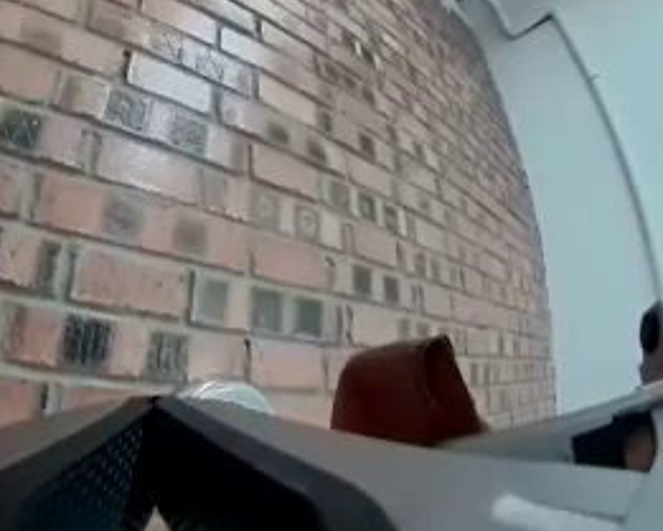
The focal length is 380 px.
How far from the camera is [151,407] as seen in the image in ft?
0.312

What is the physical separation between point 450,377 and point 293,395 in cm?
30.4

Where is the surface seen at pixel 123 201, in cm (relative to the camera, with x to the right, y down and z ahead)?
(-19.0, -5.9, 31.9)

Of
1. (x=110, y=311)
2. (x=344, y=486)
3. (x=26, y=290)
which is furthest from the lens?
(x=110, y=311)

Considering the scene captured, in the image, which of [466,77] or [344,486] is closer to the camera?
[344,486]

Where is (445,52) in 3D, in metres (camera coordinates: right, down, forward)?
(0.420, -0.670, 1.245)

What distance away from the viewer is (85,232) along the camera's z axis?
28.6 centimetres

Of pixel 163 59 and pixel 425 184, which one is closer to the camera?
pixel 163 59

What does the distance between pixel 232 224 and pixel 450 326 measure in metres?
0.524

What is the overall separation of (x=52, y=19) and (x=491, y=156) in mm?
1258

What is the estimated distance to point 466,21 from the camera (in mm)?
1714

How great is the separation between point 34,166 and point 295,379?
0.369 metres

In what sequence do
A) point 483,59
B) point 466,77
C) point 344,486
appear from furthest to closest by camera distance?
point 483,59 → point 466,77 → point 344,486

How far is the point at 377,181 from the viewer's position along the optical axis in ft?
2.212

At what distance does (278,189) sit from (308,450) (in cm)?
42.8

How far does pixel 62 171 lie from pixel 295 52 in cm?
45.1

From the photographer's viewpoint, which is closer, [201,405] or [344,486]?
[344,486]

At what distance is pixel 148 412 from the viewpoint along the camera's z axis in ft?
0.308

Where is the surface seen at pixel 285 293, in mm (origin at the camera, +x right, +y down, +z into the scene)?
(-52, 33, 466)

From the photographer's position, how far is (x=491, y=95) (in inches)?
61.09

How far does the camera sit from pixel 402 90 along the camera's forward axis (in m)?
0.858

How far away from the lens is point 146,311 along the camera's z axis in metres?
0.324

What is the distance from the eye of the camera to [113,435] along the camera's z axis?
7.9 centimetres
